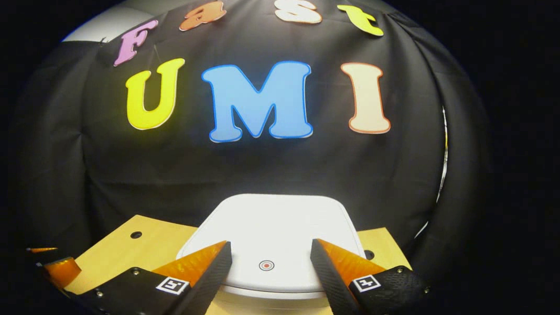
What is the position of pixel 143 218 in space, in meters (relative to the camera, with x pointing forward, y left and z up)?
(0.505, 0.599, -0.285)

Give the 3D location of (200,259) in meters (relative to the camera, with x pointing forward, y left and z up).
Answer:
(0.095, 0.061, -0.088)

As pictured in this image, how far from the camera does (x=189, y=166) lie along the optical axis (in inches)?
20.94

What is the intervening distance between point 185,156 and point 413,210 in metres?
0.970

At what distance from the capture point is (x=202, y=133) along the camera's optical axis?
50.4 cm

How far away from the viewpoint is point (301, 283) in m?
0.102

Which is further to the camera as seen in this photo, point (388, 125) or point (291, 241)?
point (388, 125)

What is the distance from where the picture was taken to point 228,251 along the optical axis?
0.126 metres

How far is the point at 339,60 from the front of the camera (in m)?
0.442

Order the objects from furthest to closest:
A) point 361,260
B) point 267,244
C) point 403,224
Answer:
point 403,224 > point 267,244 > point 361,260

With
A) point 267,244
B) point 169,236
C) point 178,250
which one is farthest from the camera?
point 169,236

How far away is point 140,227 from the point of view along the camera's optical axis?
44.0 cm

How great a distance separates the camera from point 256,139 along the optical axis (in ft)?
1.684

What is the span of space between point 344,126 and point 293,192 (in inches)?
11.79

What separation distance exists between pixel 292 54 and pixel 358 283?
0.593m

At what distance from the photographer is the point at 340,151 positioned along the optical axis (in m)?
0.519

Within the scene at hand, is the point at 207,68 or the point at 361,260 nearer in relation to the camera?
the point at 361,260

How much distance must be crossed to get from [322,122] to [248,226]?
1.358ft

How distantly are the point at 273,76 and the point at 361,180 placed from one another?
486 millimetres

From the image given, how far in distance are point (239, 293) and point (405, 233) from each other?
845 mm

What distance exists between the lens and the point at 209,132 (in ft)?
1.653

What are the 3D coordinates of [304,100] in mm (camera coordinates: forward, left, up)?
(480, -76, 198)
